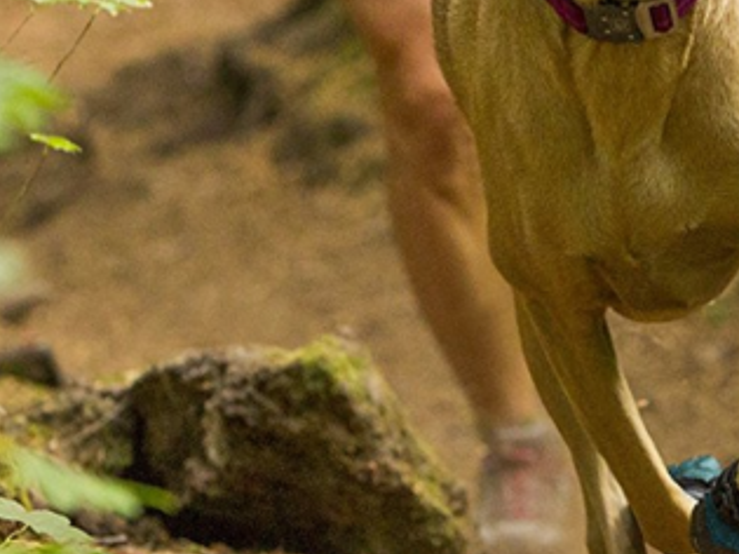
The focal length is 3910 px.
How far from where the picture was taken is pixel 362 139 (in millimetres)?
18364

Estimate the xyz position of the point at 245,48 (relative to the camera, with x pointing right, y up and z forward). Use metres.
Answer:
(-0.64, 1.19, 20.24)

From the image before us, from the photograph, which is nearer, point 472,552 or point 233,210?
point 472,552

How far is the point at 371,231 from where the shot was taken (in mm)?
17205

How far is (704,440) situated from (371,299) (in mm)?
3391

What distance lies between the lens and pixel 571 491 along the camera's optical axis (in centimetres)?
1046

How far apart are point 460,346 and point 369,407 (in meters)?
0.79

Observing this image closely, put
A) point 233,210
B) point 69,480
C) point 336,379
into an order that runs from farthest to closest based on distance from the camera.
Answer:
point 233,210, point 336,379, point 69,480

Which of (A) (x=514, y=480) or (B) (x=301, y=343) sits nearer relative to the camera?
(A) (x=514, y=480)

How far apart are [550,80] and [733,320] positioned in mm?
8200

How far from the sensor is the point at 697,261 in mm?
6882

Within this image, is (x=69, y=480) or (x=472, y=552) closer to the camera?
(x=69, y=480)

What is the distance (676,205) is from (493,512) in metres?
3.61

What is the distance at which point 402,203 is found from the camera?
997 centimetres

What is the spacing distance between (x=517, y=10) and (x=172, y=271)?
10.8 m

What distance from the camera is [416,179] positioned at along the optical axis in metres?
9.83

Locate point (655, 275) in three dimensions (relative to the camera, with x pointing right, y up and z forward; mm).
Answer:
(497, 2, 6785)

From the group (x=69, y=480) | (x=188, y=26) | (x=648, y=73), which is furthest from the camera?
(x=188, y=26)

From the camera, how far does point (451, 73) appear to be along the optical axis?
804cm

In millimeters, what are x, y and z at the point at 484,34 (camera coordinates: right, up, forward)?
(212, 447, 7185)

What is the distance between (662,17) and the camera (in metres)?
6.40

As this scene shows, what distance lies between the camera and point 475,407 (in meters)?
10.1

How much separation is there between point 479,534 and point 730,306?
5.01 m
